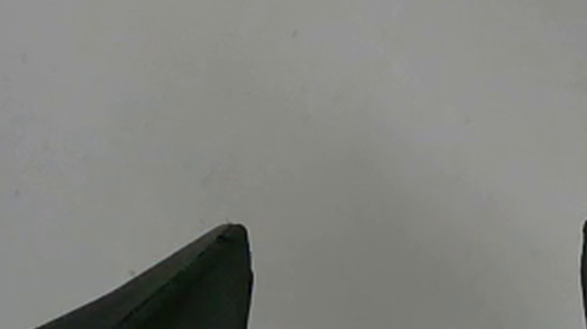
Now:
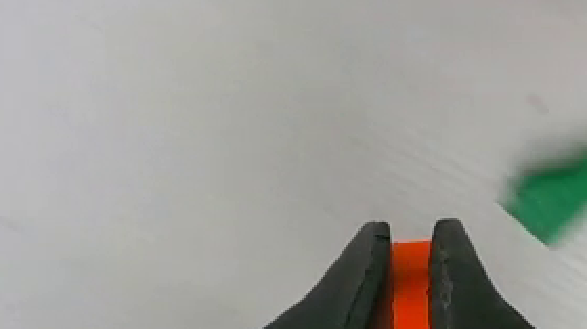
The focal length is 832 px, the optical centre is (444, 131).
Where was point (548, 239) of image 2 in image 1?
out of view
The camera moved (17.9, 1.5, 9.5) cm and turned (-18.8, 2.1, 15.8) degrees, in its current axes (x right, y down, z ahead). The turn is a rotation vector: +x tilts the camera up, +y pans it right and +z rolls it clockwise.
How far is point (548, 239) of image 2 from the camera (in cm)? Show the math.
Same point in image 1: out of view, so can't triangulate
Estimated depth ≈ 24.2 cm
